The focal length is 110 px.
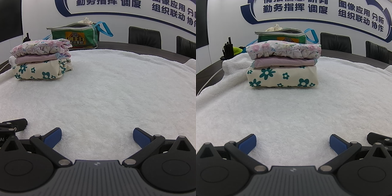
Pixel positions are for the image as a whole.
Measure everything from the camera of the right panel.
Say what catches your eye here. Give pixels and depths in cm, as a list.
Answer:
- black radio (228, 48): 58.5 cm
- white towel (293, 108): 18.8 cm
- green zip bag (281, 36): 38.7 cm

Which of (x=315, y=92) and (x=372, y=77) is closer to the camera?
(x=315, y=92)

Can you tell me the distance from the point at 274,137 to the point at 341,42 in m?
1.432

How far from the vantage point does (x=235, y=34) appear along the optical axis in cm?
212.0

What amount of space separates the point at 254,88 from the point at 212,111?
0.111 m

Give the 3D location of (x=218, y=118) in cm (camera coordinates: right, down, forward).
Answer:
(-13.6, 3.3, 16.4)

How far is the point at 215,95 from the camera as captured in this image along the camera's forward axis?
216mm

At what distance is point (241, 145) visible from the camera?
0.096 meters

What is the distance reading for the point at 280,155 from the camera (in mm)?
118

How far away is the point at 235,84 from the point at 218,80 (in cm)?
12.5

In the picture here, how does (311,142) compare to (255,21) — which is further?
(255,21)

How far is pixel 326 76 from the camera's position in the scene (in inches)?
12.12

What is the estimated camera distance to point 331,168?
0.057 meters

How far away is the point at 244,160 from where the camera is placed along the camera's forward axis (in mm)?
63

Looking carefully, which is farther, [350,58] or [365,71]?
[350,58]

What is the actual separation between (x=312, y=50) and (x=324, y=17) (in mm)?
2461

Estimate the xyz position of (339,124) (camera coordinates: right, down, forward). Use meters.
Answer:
(0.069, 0.039, 0.157)

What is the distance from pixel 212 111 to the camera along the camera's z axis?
17.9 centimetres
